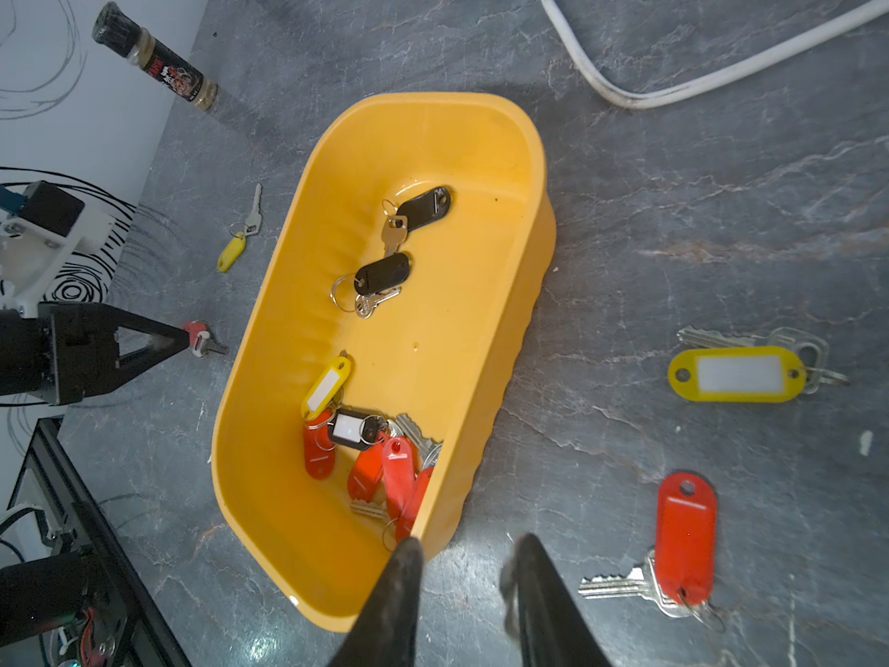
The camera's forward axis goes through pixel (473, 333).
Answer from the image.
Starting at the gripper's fingertips, how far do you go along each camera axis (x right, y down, z forward) to get to the yellow-tagged key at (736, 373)? Answer in millimeters as x, y, z.
(115, -34, 66)
